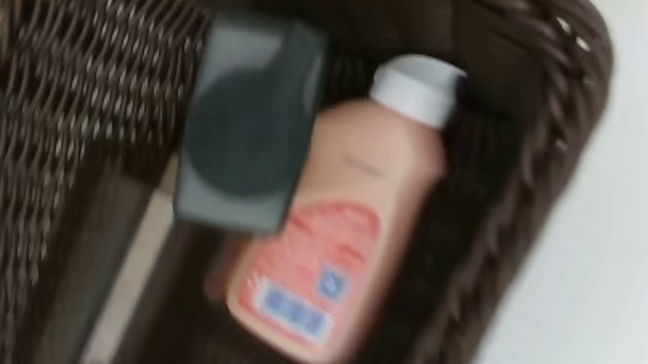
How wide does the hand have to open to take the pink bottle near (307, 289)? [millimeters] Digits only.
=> 42
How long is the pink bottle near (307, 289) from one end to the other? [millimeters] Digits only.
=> 111
